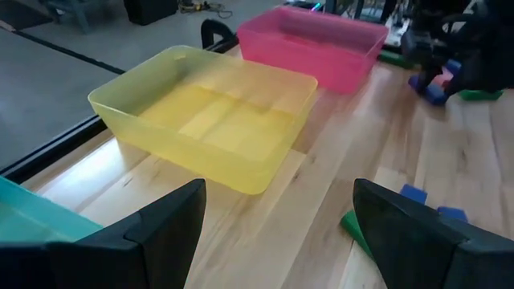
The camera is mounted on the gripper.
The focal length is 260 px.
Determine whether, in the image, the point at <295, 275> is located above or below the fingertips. Below.
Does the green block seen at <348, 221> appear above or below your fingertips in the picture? Below.
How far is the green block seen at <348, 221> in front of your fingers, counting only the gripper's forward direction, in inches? Approx. 5.0 in.
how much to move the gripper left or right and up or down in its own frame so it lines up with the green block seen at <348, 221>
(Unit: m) Right by 0.081 m; down by 0.106 m.
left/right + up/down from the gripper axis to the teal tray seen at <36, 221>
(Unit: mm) Left by 244 mm; down by 110 mm.
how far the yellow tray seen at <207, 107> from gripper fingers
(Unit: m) Approx. 0.334 m.
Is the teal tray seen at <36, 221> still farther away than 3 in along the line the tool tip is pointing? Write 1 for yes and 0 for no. 1
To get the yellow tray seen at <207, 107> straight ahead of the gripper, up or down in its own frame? Down.
